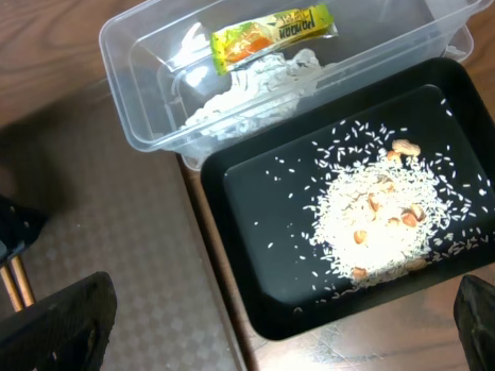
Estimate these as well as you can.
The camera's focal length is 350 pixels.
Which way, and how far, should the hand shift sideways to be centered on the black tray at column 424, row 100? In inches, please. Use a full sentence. Measured left/right from the fingertips, the black tray sits 5.8 inches right.
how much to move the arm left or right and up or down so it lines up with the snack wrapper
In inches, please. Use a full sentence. To point right at the snack wrapper, I need to shift 1.4 inches left and 2.1 inches up.
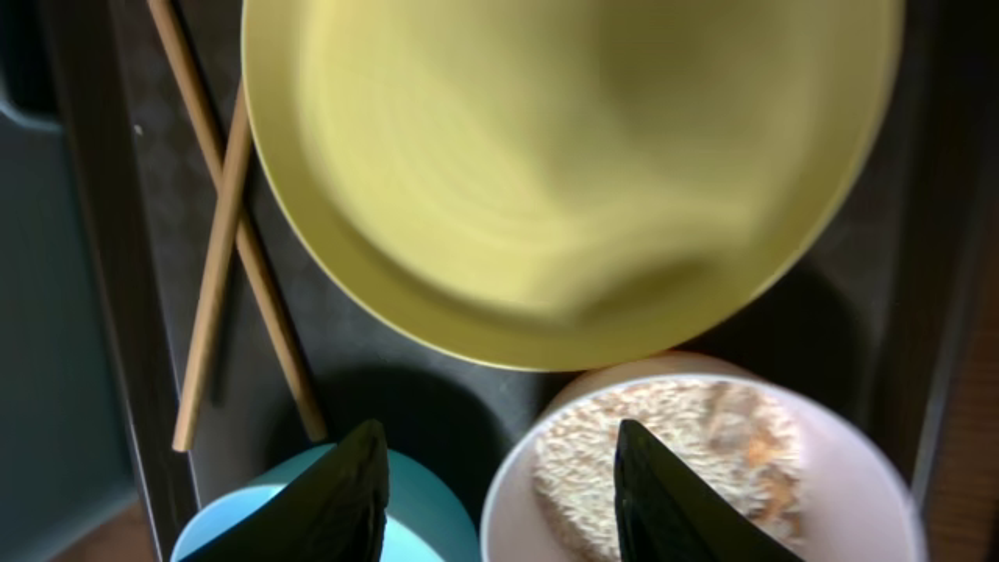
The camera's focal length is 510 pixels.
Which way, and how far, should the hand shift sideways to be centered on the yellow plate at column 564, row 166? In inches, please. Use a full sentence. Measured left/right from the fingertips, the yellow plate sits 0.9 inches right.
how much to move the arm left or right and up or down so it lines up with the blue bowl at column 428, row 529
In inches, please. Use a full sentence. To point right at the blue bowl, I need to shift 0.9 inches left and 3.0 inches down.
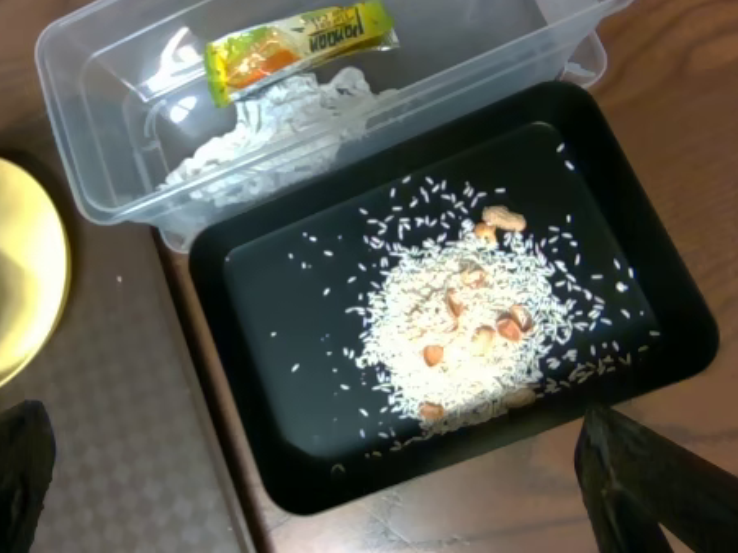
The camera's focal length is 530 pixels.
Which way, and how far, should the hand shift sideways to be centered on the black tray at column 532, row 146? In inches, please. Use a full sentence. Measured left/right from the fingertips, the black tray sits 5.9 inches right.
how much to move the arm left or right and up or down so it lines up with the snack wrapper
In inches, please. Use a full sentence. To point right at the snack wrapper, I need to shift 1.4 inches left and 1.8 inches up.
